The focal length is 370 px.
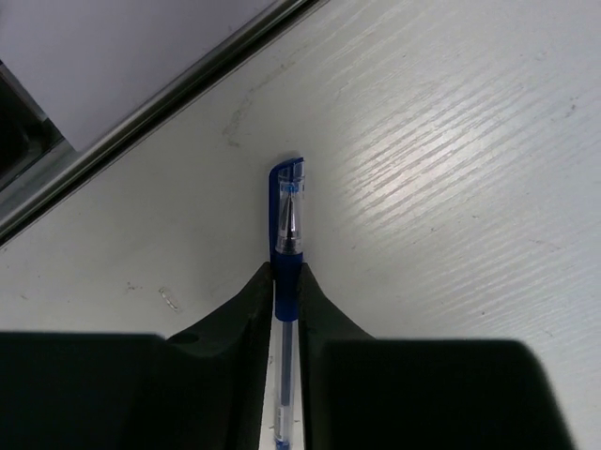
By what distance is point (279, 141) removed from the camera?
5.19 inches

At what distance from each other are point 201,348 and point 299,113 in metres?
0.09

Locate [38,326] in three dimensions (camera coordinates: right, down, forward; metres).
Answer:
(-0.122, 0.045, 0.169)

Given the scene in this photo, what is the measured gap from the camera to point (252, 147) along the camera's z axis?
0.13 metres

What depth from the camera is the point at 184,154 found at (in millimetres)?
136

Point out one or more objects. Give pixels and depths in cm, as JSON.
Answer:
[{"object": "thin blue pen", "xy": [288, 235], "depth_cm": 13.8}]

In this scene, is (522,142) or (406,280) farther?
(406,280)

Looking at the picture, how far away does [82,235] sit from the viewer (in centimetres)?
15.0

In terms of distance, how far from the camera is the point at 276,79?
0.12 meters

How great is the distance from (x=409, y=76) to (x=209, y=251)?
0.324 feet

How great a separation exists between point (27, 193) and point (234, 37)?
0.10m

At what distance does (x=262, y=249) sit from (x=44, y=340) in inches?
4.50

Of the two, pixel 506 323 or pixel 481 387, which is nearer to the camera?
pixel 481 387

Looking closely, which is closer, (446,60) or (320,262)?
(446,60)

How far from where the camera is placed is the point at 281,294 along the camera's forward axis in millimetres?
146

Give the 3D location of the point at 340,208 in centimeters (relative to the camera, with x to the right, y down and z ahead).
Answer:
(1.5, -0.8, 14.0)

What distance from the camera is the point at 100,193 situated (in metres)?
0.14

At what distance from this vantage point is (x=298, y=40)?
0.12 meters
